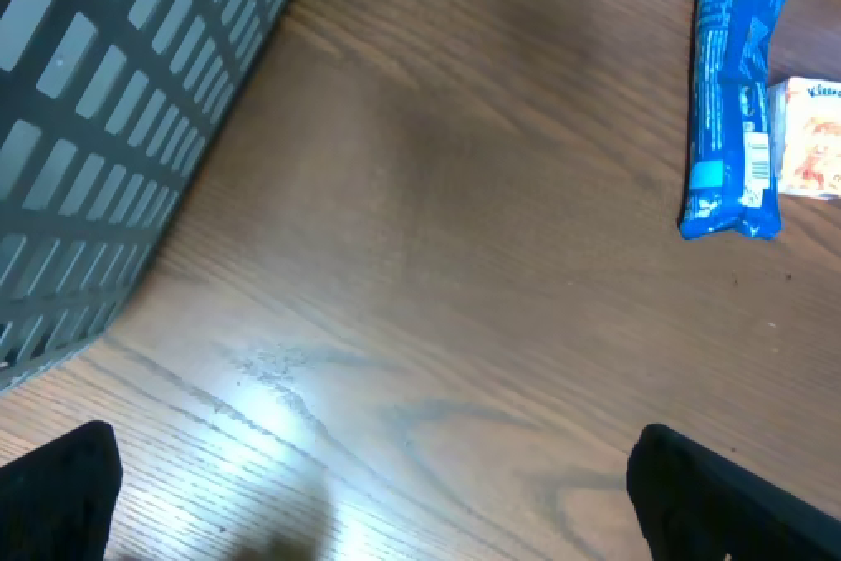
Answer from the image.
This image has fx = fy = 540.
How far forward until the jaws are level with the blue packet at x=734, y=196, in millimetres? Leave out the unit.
258
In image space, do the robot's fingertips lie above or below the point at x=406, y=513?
above
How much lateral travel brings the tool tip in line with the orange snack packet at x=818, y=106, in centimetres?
29.5 to the right
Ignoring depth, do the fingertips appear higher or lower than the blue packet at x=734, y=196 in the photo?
lower
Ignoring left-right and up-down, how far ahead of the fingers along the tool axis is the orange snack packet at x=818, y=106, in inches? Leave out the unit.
11.4
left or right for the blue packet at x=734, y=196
right
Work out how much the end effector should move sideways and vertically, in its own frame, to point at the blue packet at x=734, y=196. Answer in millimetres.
234 to the right / 39 down
